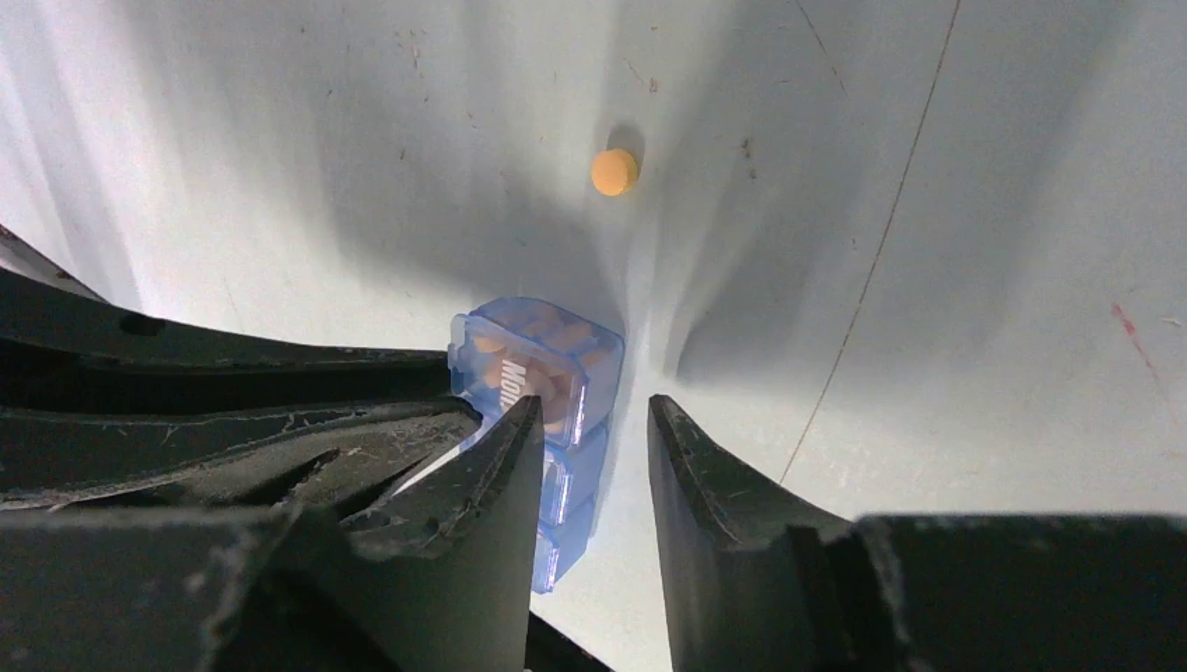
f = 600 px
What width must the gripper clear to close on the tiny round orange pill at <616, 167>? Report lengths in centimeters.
Probably around 1.1 cm.

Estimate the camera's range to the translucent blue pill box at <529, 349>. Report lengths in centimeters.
It's roughly 14.8 cm from the lens.

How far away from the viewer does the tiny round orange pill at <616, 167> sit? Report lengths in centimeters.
That's 13.6 cm.

